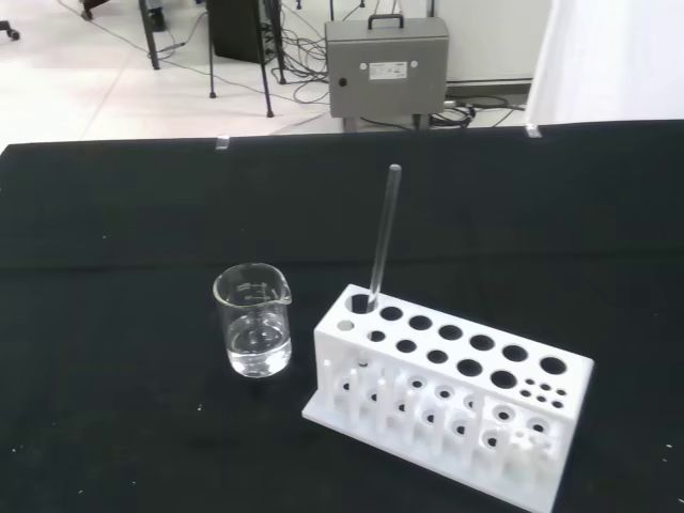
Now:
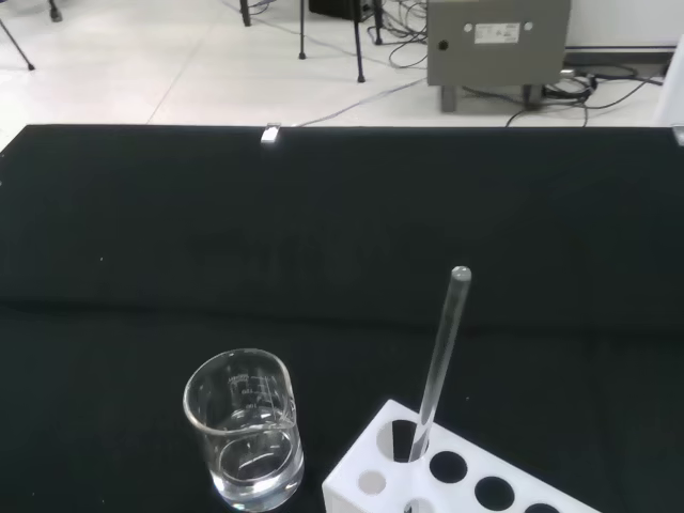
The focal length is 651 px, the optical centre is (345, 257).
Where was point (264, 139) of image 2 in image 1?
[218, 146]
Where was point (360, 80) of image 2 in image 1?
[269, 115]
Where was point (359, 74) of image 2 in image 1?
[268, 109]
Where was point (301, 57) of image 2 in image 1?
[212, 96]
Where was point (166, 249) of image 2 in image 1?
[156, 227]
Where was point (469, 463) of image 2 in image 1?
[404, 310]
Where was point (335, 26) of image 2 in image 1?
[241, 68]
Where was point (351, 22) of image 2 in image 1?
[256, 64]
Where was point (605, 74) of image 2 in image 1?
[481, 104]
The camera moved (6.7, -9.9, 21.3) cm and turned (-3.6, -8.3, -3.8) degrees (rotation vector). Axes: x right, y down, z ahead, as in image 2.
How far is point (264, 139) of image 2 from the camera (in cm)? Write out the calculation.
Same point in image 1: (218, 146)
Lens distortion: small
With the camera's turn undone = (218, 146) rotated by (3.6, 8.3, 3.8) degrees = (322, 101)
Shift in x = 322 − 264 = 58 px
Pixels from centre = 322 − 345 = -23 px
Depth = (focal length × move right − pixels from centre × move ahead) ÷ shift = (651 × 6.7 − (-23) × 21.3) ÷ 58 = (4361.7 − (-489.9)) ÷ 58 = 4851.6 ÷ 58 = 83.6 cm
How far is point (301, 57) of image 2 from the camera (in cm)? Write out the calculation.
Same point in image 1: (212, 96)
Lens distortion: small
With the camera's turn undone = (212, 96) rotated by (3.6, 8.3, 3.8) degrees = (319, 50)
Shift in x = 319 − 301 = 18 px
Pixels from centre = 319 − 345 = -26 px
Depth = (focal length × move right − pixels from centre × move ahead) ÷ shift = (651 × 6.7 − (-26) × 21.3) ÷ 18 = (4361.7 − (-553.8)) ÷ 18 = 4915.5 ÷ 18 = 273.1 cm
